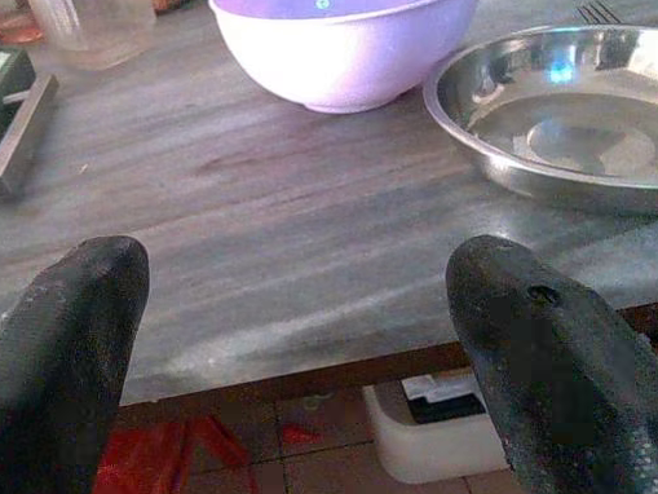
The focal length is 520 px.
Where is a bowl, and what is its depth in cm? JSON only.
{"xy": [353, 18], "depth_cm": 20.6}
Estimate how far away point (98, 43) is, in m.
0.38
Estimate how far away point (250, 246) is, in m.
0.20
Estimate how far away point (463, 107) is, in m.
0.23
